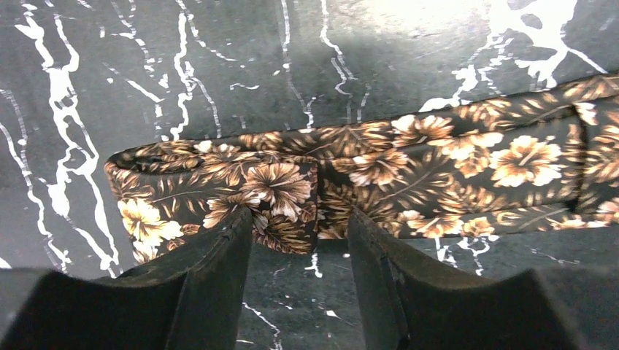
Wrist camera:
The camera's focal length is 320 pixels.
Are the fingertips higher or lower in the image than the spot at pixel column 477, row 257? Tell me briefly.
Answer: The fingertips are higher in the image.
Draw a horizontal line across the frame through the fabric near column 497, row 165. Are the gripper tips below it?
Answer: Yes.
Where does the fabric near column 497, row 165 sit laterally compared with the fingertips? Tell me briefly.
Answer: 3.2 in right, approximately.
